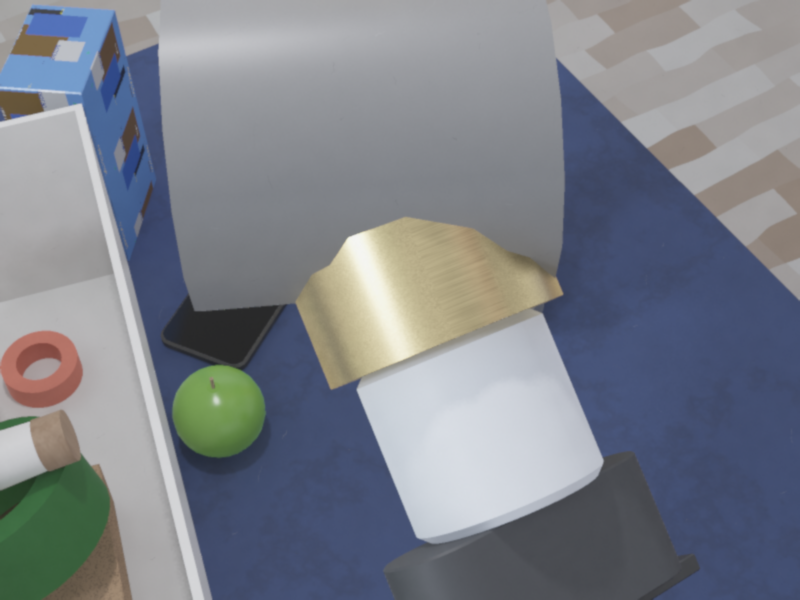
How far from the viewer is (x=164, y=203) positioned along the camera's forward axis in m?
1.058

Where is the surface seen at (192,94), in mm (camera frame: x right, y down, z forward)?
(-58, -57, 373)

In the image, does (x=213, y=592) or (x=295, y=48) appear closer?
(x=295, y=48)

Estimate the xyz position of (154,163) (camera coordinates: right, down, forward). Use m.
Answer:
(-0.199, -0.111, 1.086)

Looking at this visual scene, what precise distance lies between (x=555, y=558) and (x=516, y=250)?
9.2 centimetres

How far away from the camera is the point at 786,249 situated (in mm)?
1955

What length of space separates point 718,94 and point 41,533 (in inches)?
65.31

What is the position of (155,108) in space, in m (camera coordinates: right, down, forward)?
(-0.206, -0.161, 1.126)

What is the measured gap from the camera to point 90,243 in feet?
3.211

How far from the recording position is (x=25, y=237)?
95.4cm

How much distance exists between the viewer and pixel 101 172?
945 millimetres

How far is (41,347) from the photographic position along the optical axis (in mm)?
953

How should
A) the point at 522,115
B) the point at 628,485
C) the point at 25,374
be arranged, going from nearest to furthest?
1. the point at 522,115
2. the point at 628,485
3. the point at 25,374

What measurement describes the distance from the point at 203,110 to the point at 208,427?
522mm

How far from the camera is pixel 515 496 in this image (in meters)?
0.387

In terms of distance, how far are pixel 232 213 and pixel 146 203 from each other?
69.4 cm

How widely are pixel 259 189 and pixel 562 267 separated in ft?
2.141

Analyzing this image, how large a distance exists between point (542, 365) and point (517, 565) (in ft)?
0.194

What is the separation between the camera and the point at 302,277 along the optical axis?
1.302 ft

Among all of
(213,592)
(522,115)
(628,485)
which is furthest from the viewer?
(213,592)

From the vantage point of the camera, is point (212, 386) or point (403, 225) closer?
point (403, 225)

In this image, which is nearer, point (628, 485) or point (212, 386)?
point (628, 485)

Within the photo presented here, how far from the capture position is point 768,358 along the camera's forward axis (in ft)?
3.121
